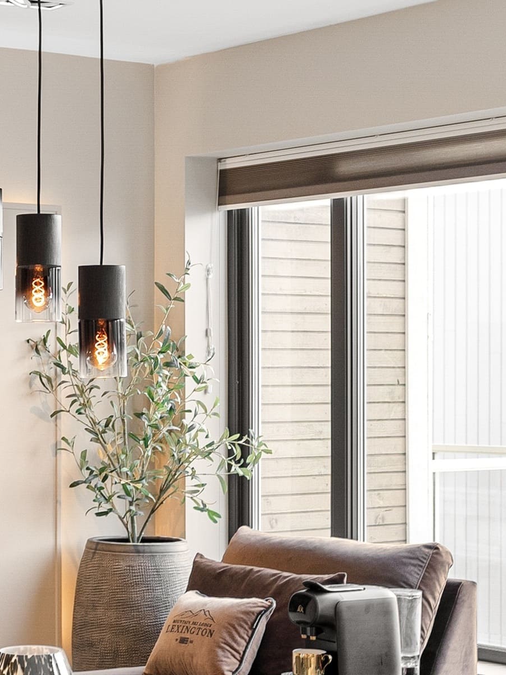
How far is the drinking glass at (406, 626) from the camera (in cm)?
296.5
